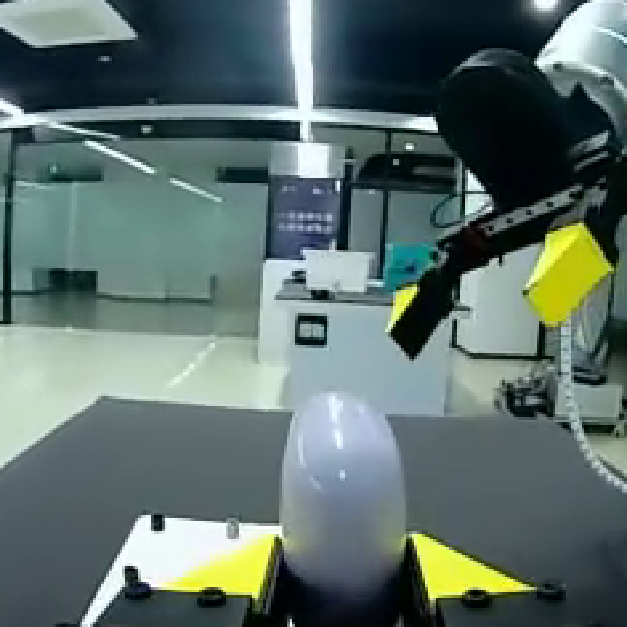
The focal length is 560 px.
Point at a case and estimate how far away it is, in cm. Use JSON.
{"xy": [346, 495], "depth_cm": 9.6}
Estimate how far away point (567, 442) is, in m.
0.73
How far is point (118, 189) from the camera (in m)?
4.83
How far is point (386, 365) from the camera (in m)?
2.83
